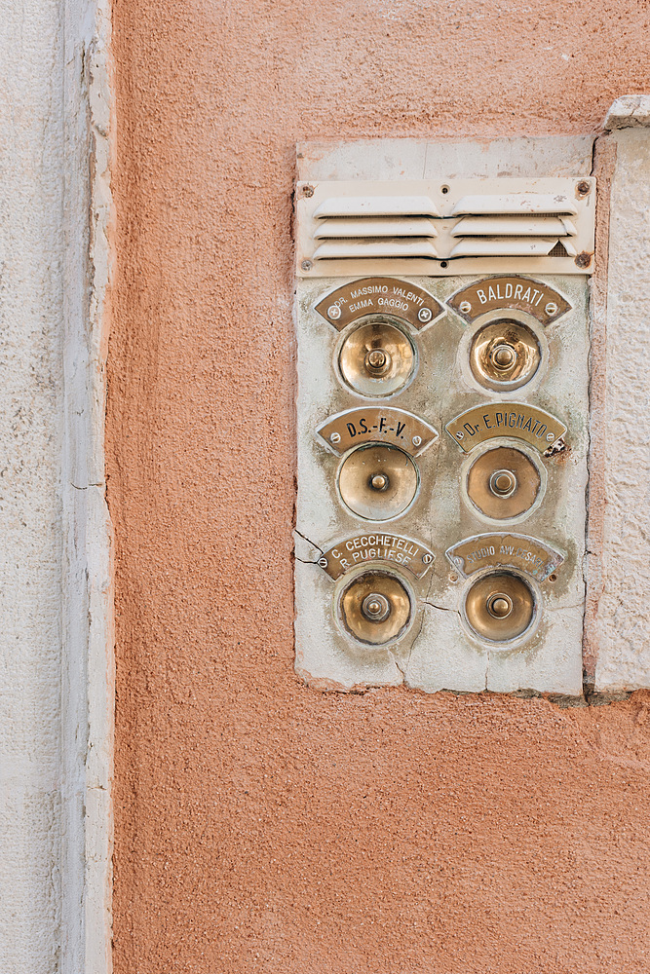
**Question:** Tell me the distance from the camera to the brass nameplate at pixel (379,302). Use a full sentence.
**Answer:** The distance from the camera to the brass nameplate at pixel (379,302) is 42.4 cm.

**Question:** distance camera the brass doorbell button at pixel (377,481)
Use a full sentence.
**Answer:** The range from the camera to the brass doorbell button at pixel (377,481) is 43.4 cm.

**Question:** What depth does the camera see the surface at (569,229) at? Use a full sentence.
**Answer:** The estimated depth of the surface at (569,229) from the camera is 40.8 cm.

**Question:** What distance separates the surface at (460,596) from the brass nameplate at pixel (379,302)? Use a full sentence.
**Answer:** The vector from the surface at (460,596) to the brass nameplate at pixel (379,302) has a length of 19.7 cm.

